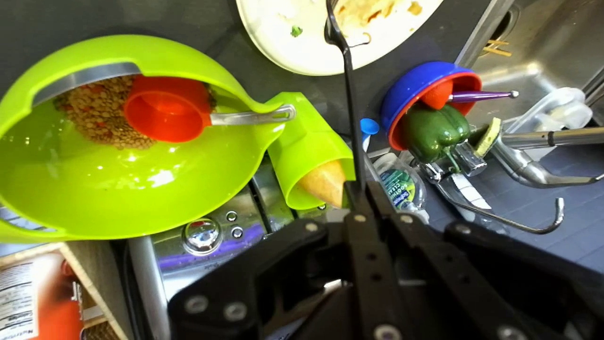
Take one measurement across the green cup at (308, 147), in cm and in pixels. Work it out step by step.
True size ~ 7.2 cm
Edge pixels: (276, 174), (331, 129)
Size in the image = sqrt((331 - 276)**2 + (174 - 129)**2) = 71 px
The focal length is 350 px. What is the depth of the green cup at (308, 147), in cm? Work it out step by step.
Distance from the camera = focal length * true size / size in the image = 350 * 7.2 / 71 = 35.5 cm
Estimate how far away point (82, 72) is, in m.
0.190
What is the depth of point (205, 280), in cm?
9.3
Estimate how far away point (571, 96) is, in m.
0.723
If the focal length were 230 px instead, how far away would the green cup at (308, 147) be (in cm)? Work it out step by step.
Distance from the camera = focal length * true size / size in the image = 230 * 7.2 / 71 = 23.3 cm
